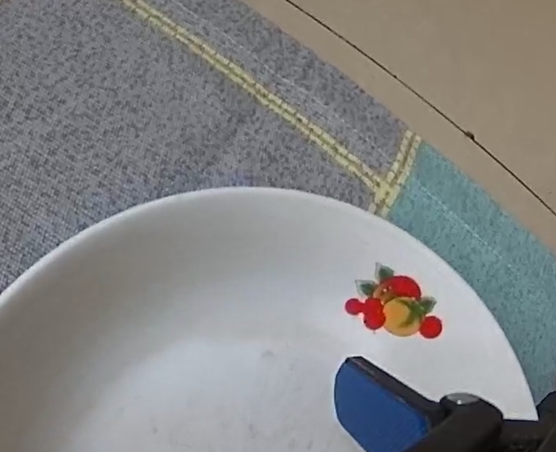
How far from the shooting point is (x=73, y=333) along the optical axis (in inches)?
5.29

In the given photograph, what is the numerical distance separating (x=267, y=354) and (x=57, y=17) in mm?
134

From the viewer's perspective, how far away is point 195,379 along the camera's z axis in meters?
0.16

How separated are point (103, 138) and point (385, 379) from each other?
11.3 centimetres

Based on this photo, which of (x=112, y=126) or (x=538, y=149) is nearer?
(x=112, y=126)

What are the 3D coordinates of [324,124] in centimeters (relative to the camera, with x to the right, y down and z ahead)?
(1.8, -3.7, 21.6)

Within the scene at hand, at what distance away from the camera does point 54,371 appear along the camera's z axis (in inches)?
5.21

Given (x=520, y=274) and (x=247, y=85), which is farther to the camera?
(x=520, y=274)

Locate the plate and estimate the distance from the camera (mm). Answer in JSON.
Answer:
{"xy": [198, 372], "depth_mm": 158}

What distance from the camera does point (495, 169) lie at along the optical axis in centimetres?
25.6

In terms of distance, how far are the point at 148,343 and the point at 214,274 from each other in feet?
0.08

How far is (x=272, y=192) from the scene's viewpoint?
0.15 metres

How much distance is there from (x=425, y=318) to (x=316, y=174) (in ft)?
0.21

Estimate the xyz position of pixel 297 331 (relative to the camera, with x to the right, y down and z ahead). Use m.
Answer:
(0.006, 0.030, 0.168)

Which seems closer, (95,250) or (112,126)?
(95,250)

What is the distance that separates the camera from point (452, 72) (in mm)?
268

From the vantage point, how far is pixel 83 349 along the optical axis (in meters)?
0.14

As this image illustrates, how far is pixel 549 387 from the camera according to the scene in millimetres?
223
